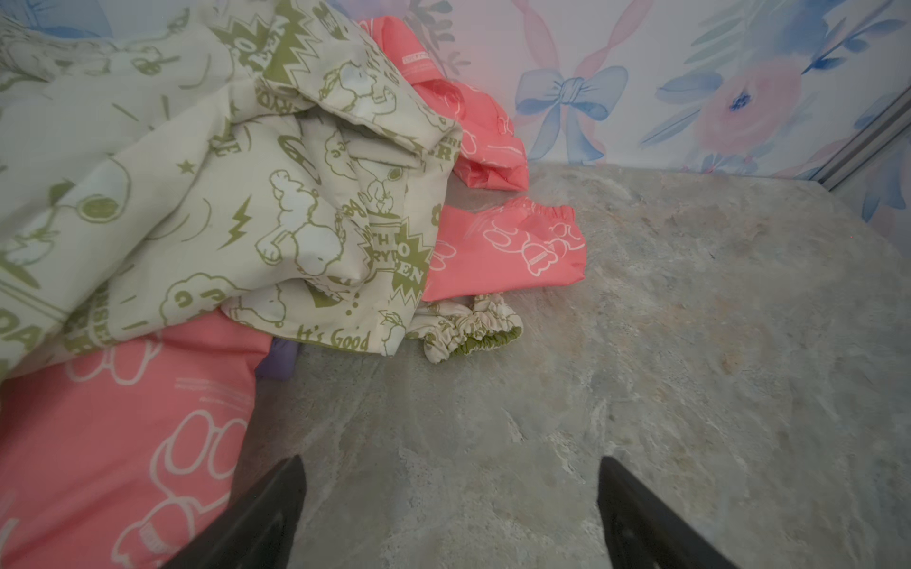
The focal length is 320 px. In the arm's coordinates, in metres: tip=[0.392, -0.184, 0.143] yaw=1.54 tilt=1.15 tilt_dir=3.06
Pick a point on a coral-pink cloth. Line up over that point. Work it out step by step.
Coral-pink cloth: pixel (98, 433)
Spot straight below the gripper: (420, 524)
Offset right in the picture ≈ -0.145 m
Offset up in the picture ≈ 0.024 m
Picture right, in the arm's axes = (cos(yaw), sin(yaw)) = (cos(1.54), sin(1.54)) = (0.031, 1.000)
Picture up, in the arm's axes = (-sin(yaw), cos(yaw)) = (-1.000, 0.031)
Move = offset right * picture right + offset up * picture up = -0.145 * (0.031, 1.000) + 0.024 * (-1.000, 0.031) = (-0.028, -0.144) m
New position = tip + move = (0.392, -0.184) + (-0.028, -0.144) = (0.364, -0.328) m
Length of the move = sqrt((-0.028)^2 + (-0.144)^2) = 0.147 m
Lined up before the move (within 0.02 m)? 0.147 >= 0.02, so no
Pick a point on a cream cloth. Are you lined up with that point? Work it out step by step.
Cream cloth: pixel (197, 197)
Spot straight below the gripper: (420, 524)
Offset right in the picture ≈ -0.123 m
Offset up in the picture ≈ 0.113 m
Picture right, in the arm's axes = (cos(yaw), sin(yaw)) = (cos(1.54), sin(1.54)) = (0.031, 1.000)
Picture up, in the arm's axes = (-sin(yaw), cos(yaw)) = (-1.000, 0.031)
Move = offset right * picture right + offset up * picture up = -0.123 * (0.031, 1.000) + 0.113 * (-1.000, 0.031) = (-0.117, -0.119) m
New position = tip + move = (0.392, -0.184) + (-0.117, -0.119) = (0.275, -0.303) m
Length of the move = sqrt((-0.117)^2 + (-0.119)^2) = 0.167 m
Lined up (within 0.02 m)? 0.167 >= 0.02, so no
